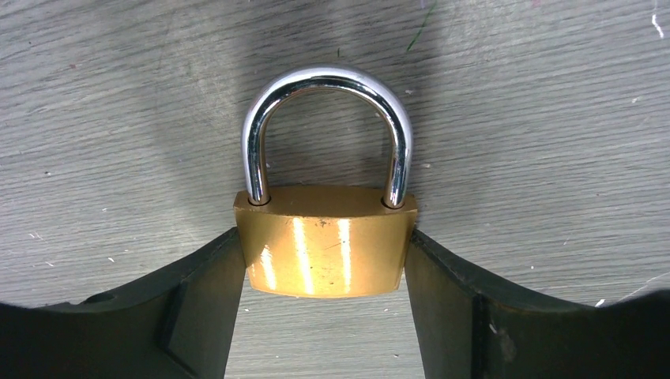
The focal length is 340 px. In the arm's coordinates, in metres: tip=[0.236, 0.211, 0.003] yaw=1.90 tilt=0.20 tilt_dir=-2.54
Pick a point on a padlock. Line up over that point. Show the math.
Padlock: at (324, 233)
Spot straight below the gripper: (323, 235)
Offset right in the picture ≈ 0.001 m
Offset up in the picture ≈ 0.023 m
Picture right, in the arm's axes = (cos(yaw), sin(yaw)) = (cos(1.90), sin(1.90)) = (-0.323, 0.946)
Picture up, in the arm's axes = (-sin(yaw), cos(yaw)) = (-0.946, -0.323)
Move = offset right * picture right + offset up * picture up = 0.001 * (-0.323, 0.946) + 0.023 * (-0.946, -0.323) = (-0.022, -0.006) m
New position = tip + move = (0.236, 0.211) + (-0.022, -0.006) = (0.214, 0.205) m
Distance to move = sqrt((-0.022)^2 + (-0.006)^2) = 0.023 m
Lined up already (within 0.02 m)? 0.023 >= 0.02, so no
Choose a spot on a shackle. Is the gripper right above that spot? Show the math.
Shackle: at (336, 78)
Spot straight below the gripper: (323, 235)
Offset right in the picture ≈ 0.005 m
Offset up in the picture ≈ 0.073 m
Picture right, in the arm's axes = (cos(yaw), sin(yaw)) = (cos(1.90), sin(1.90)) = (-0.323, 0.946)
Picture up, in the arm's axes = (-sin(yaw), cos(yaw)) = (-0.946, -0.323)
Move = offset right * picture right + offset up * picture up = 0.005 * (-0.323, 0.946) + 0.073 * (-0.946, -0.323) = (-0.071, -0.019) m
New position = tip + move = (0.236, 0.211) + (-0.071, -0.019) = (0.165, 0.192) m
Distance to move = sqrt((-0.071)^2 + (-0.019)^2) = 0.073 m
Lined up (within 0.02 m)? 0.073 >= 0.02, so no
